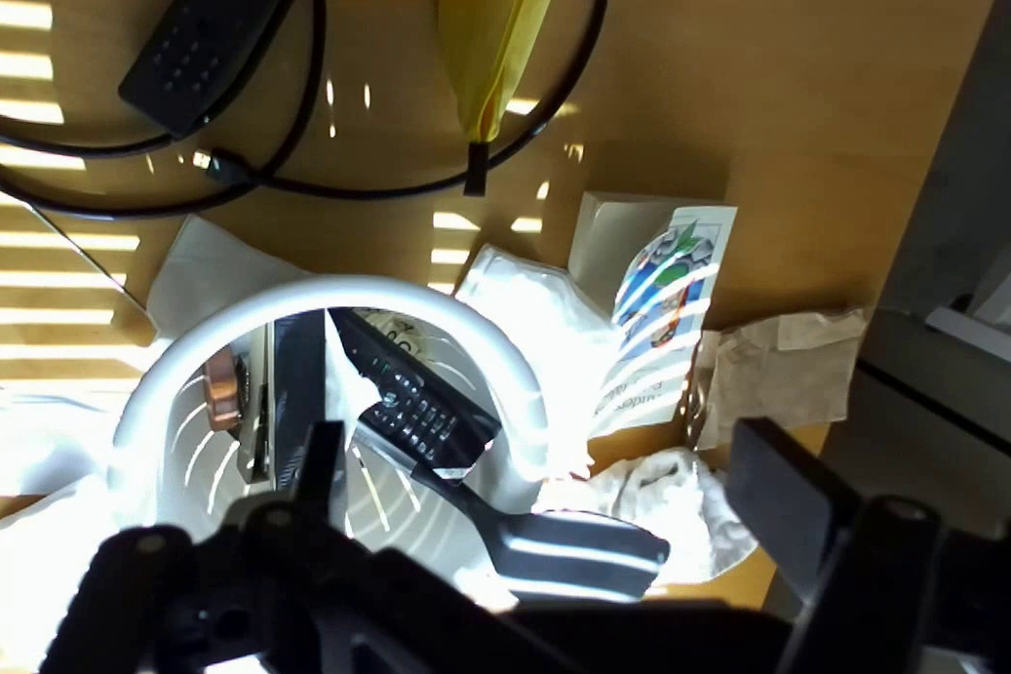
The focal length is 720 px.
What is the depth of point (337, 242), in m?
0.531
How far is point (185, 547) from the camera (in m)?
0.107
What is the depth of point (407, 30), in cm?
47.6
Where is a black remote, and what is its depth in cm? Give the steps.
Location: (435, 425)
Edge pixels: (370, 428), (421, 362)
Size in the image = √((421 - 370)² + (428 - 362)²) = 83 px
True size ≈ 5.6 cm
Depth = focal length × true size / size in the image = 720 × 5.6 / 83 = 48.6 cm
